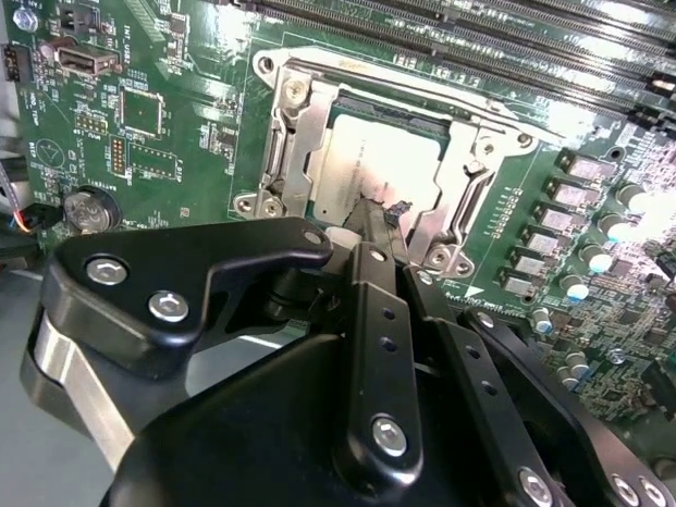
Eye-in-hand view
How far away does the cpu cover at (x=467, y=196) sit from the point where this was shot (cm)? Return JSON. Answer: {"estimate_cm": 15.9}
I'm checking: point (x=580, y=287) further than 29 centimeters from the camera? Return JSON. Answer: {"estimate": false}
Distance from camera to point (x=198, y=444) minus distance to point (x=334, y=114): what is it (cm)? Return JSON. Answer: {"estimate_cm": -9.4}
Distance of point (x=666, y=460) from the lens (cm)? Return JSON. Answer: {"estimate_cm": 17.3}
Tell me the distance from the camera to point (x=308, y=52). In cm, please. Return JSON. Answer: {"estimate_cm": 14.5}
